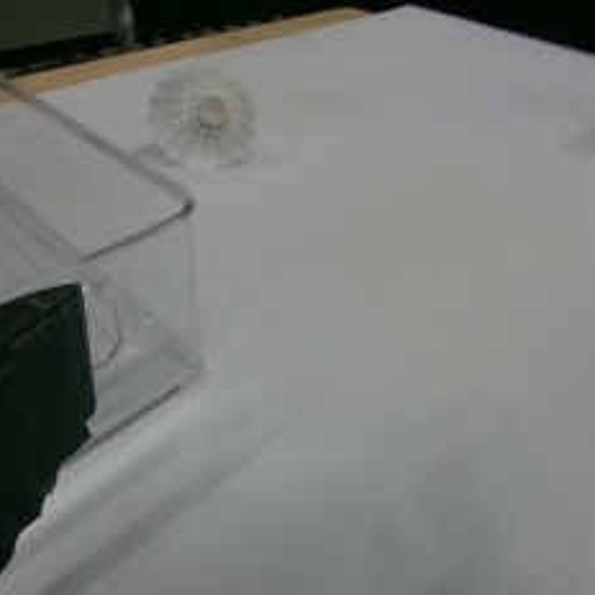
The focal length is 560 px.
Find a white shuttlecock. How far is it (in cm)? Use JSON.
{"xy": [201, 101], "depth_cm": 33.7}
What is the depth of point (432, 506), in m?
0.186
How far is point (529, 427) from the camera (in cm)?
21.3
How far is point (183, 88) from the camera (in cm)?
33.4
